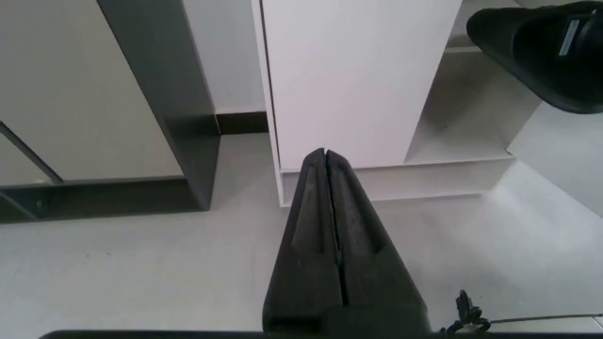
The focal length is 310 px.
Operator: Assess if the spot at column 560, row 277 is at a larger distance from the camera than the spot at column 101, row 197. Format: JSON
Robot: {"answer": false}
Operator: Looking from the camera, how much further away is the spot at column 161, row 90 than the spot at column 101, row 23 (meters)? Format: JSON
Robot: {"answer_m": 0.120}
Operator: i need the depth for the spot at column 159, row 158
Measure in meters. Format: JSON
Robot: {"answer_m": 0.539}
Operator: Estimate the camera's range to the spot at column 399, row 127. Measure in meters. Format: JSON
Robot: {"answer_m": 0.508}
